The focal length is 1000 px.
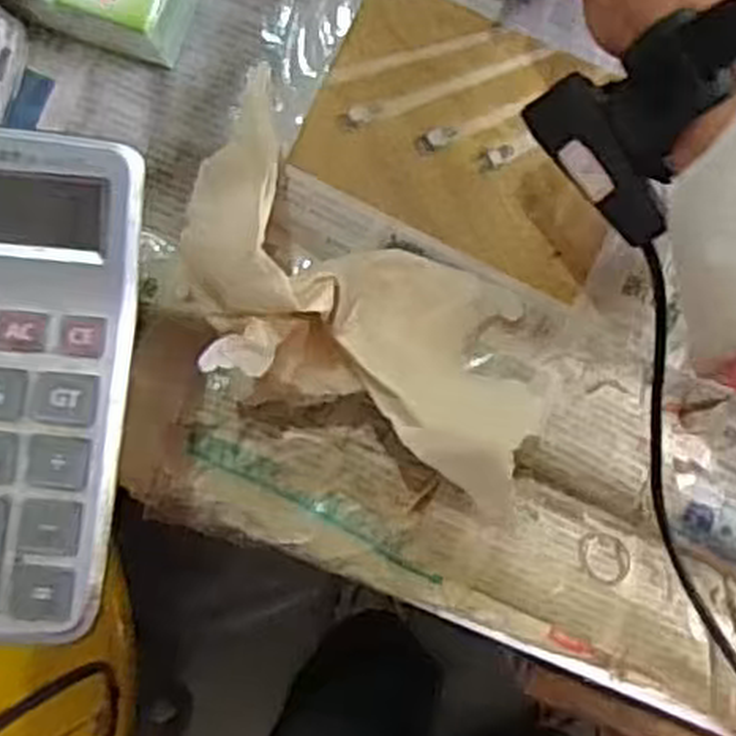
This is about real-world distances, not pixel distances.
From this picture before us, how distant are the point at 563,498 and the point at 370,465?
0.09 m

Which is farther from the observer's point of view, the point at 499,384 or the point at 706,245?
the point at 499,384

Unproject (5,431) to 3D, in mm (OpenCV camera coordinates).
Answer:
(-123, 21, 345)

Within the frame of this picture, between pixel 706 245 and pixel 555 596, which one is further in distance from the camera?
pixel 555 596

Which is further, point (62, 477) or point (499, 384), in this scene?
point (499, 384)

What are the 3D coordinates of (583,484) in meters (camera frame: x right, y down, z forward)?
(0.094, 0.048, 0.456)

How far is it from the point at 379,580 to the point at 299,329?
127mm

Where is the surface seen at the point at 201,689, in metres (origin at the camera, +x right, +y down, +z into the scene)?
(-0.193, 0.360, 1.228)

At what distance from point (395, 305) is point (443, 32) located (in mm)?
129

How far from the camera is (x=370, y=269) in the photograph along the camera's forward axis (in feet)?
1.44

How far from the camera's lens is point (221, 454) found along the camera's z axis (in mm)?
470

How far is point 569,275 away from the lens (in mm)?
446

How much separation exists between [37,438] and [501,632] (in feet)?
0.76

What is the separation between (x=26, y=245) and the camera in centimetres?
34.3

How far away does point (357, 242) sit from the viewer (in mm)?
447

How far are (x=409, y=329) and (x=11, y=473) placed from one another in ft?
0.58

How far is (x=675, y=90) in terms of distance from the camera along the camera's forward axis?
33.8cm

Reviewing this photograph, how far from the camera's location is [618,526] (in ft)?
1.57

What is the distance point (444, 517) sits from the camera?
0.47 metres

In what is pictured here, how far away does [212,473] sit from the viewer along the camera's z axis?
0.47 m

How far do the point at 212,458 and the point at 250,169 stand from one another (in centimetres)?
13.6
